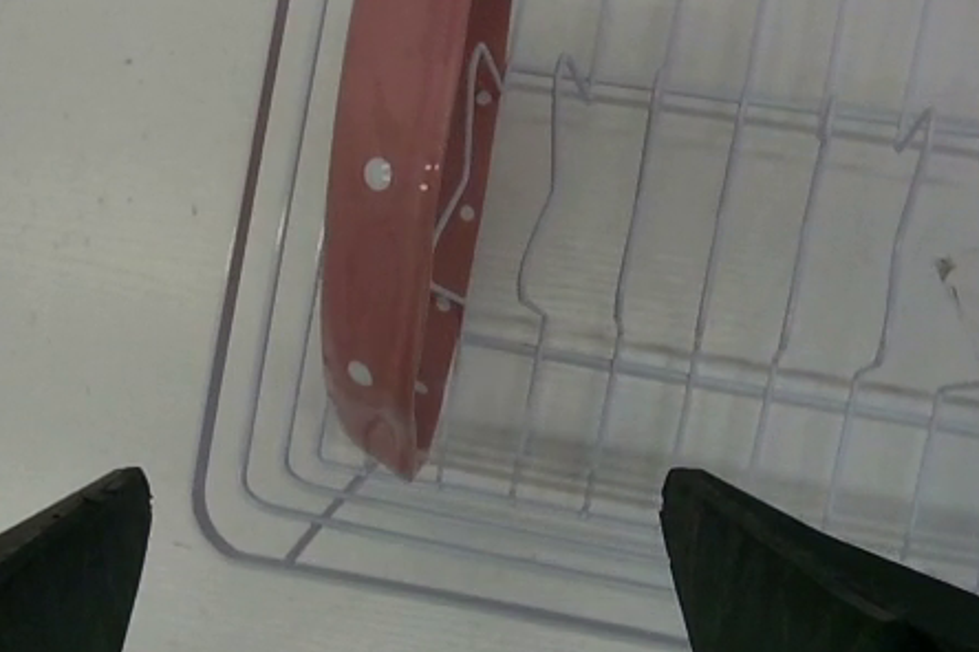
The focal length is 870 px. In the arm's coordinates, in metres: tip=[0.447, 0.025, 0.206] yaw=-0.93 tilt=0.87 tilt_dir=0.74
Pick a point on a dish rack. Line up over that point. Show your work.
Dish rack: at (792, 250)
Spot straight below the gripper: (473, 424)
Gap right in the picture ≈ 0.129 m
Gap up in the picture ≈ 0.070 m
Picture right, in the arm's axes = (cos(yaw), sin(yaw)) = (cos(-0.93), sin(-0.93)) = (0.598, -0.802)
Picture up, in the arm's axes = (-sin(yaw), cos(yaw)) = (0.802, 0.598)
Move = gap right * picture right + gap up * picture up = 0.129 * (0.598, -0.802) + 0.070 * (0.802, 0.598) = (0.133, -0.062) m
New position = tip + move = (0.447, 0.025) + (0.133, -0.062) = (0.580, -0.037) m
Length of the move = sqrt(0.133^2 + (-0.062)^2) = 0.147 m
Lined up before moving (within 0.02 m)? 0.147 >= 0.02, so no
